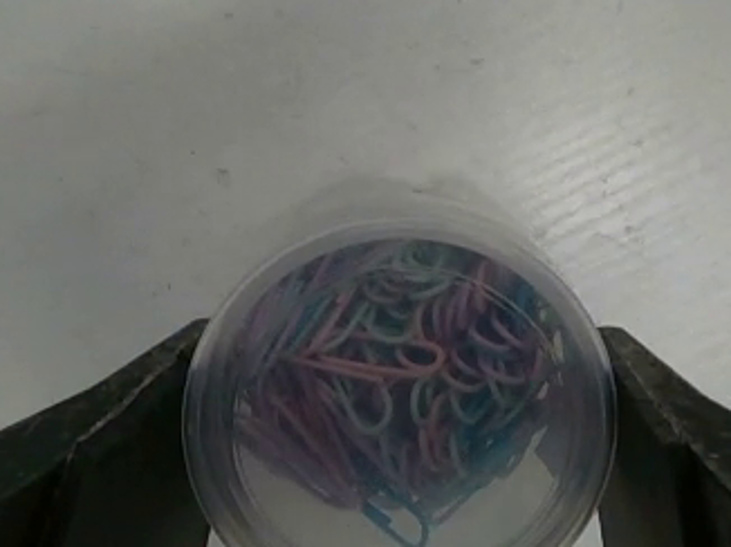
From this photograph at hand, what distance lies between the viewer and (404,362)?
137mm

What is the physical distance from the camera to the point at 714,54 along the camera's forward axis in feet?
0.52

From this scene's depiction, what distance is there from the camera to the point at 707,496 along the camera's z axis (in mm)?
79

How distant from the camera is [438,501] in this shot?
0.14 meters

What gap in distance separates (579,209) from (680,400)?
69 mm

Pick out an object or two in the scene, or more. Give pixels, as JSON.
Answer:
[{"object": "small clear jar", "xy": [398, 418]}]

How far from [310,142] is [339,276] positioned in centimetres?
3.3

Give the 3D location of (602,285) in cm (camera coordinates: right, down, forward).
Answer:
(4.7, 0.2, 17.1)

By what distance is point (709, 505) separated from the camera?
79mm

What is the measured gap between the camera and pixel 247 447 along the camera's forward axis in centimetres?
13.8

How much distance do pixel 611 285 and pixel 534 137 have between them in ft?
0.11

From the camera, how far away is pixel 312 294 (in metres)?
0.14

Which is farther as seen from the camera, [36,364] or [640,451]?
[36,364]

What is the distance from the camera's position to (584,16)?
0.510ft

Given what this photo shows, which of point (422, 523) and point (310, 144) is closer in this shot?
point (422, 523)

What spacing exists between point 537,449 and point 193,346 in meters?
0.06

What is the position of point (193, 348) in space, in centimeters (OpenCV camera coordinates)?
(-2.5, 1.1, 13.5)

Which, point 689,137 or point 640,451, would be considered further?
point 689,137
